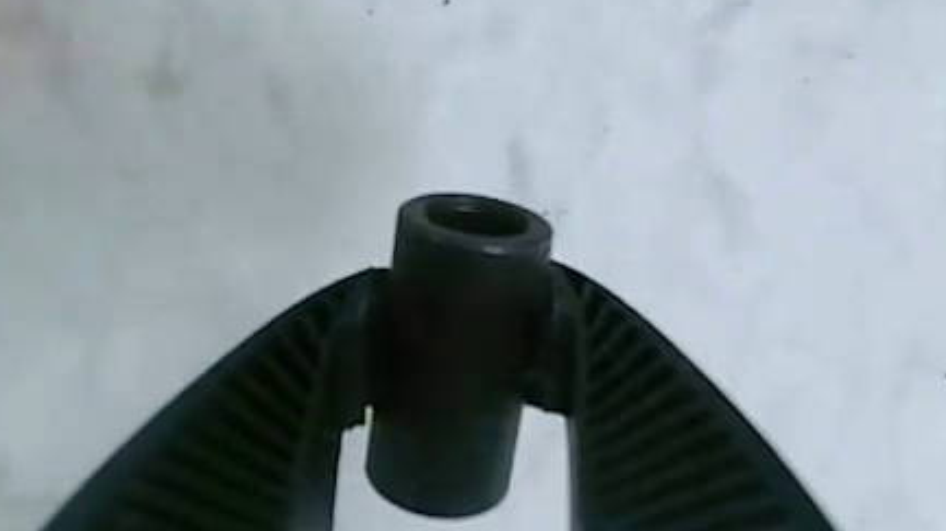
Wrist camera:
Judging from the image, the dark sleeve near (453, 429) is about 0.040 meters long.
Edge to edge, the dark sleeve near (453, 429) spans 0.019 meters.
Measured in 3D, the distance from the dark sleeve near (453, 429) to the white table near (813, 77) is 0.094 meters.
